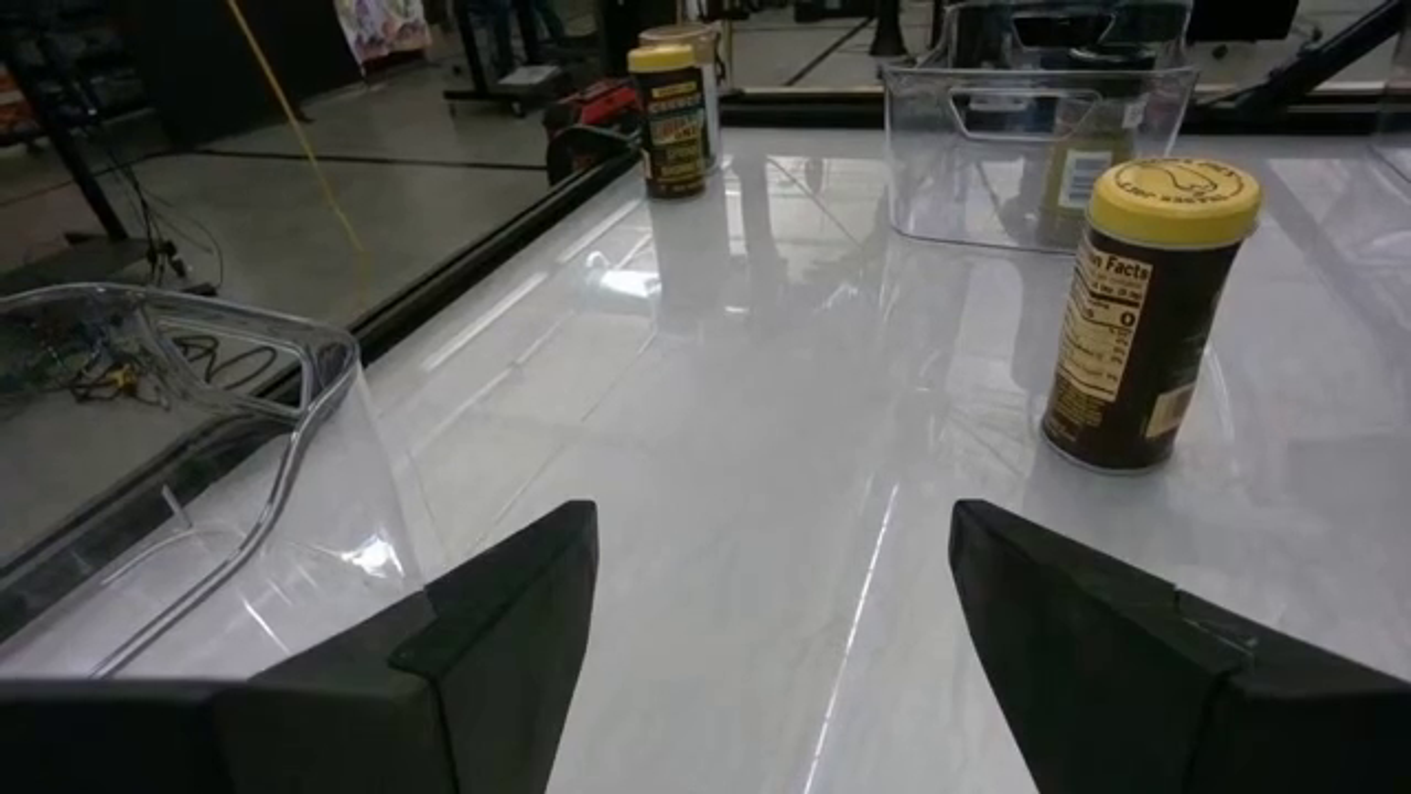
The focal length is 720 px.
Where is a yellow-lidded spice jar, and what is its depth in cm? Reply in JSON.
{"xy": [1149, 309], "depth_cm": 23.6}
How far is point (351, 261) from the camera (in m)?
2.711
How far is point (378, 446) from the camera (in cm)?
33.8
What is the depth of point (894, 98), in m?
0.430
